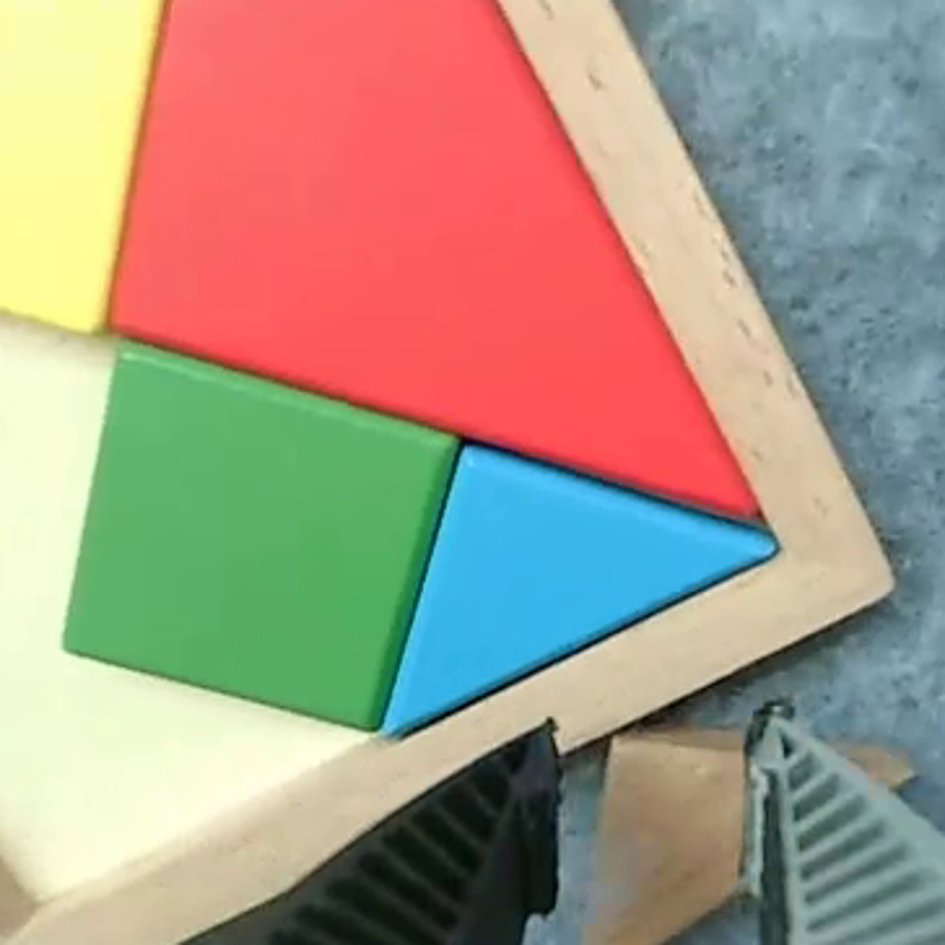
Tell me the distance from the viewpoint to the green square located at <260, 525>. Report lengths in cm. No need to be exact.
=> roughly 12 centimetres
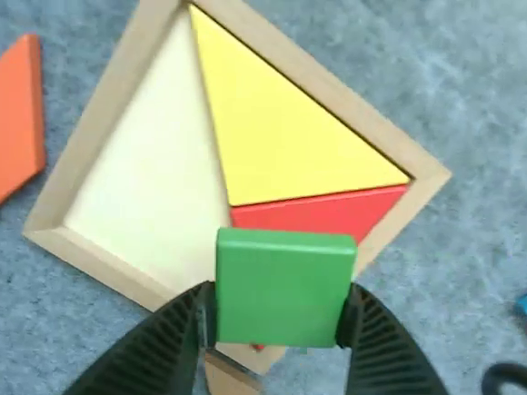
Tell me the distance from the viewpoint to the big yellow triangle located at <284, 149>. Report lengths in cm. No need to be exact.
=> roughly 15 centimetres
